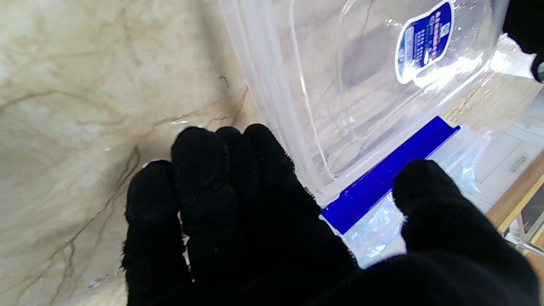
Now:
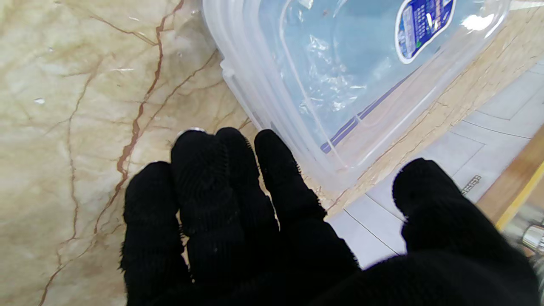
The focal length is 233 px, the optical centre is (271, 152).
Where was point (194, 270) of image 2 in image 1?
on the gripper
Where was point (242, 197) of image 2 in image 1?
on the gripper
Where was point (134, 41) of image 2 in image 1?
hidden
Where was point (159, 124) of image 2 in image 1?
hidden
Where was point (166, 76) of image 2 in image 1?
hidden
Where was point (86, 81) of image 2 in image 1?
hidden
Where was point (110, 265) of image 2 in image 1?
out of view
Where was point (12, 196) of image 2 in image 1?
out of view
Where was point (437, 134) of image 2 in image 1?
hidden
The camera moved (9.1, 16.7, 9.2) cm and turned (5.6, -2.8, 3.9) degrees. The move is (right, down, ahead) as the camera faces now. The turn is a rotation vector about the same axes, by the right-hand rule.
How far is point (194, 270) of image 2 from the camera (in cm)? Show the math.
In image 1: it moves with the camera, so can't triangulate
Depth by eye: about 7.8 cm
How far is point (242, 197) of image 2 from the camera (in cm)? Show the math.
In image 1: it moves with the camera, so can't triangulate
Depth by eye: about 9.8 cm
